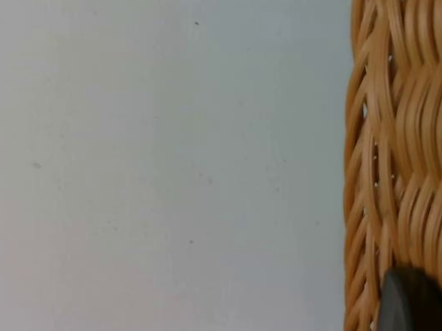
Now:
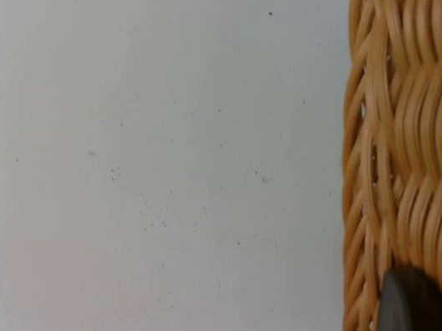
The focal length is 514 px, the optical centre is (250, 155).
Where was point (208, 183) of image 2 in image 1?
[154, 186]
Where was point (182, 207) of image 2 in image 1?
[130, 211]
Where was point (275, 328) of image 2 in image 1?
[232, 321]
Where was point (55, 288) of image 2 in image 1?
[9, 293]
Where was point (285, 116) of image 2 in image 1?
[226, 118]
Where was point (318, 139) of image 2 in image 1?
[260, 139]
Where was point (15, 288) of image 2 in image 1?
out of view
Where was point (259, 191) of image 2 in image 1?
[205, 191]
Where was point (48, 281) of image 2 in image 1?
[2, 287]
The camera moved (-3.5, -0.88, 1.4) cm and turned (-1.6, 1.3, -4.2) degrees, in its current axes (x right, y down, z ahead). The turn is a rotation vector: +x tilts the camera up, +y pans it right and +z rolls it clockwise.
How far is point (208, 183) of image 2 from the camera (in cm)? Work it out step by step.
Same point in image 1: (154, 186)
Lens distortion: small
With the camera's turn undone = (154, 186) rotated by (1.6, -1.3, 4.2) degrees = (141, 164)
Parallax in x = 141 - 208 = -67 px
Pixels from centre = 141 - 250 = -109 px
Depth = (focal length · move right - pixels from centre · move ahead) / parallax = (514 · (-3.5) - (-109) · 1.4) / (-67) = (-1799 - (-152.6)) / (-67) = -1646.4 / (-67) = 24.6 cm
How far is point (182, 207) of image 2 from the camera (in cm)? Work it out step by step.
Same point in image 1: (130, 211)
Lens distortion: small
With the camera's turn undone = (130, 211) rotated by (1.6, -1.3, 4.2) degrees = (115, 187)
Parallax in x = 115 - 182 = -67 px
Pixels from centre = 115 - 250 = -135 px
Depth = (focal length · move right - pixels from centre · move ahead) / parallax = (514 · (-3.5) - (-135) · 1.4) / (-67) = (-1799 - (-189)) / (-67) = -1610 / (-67) = 24.0 cm
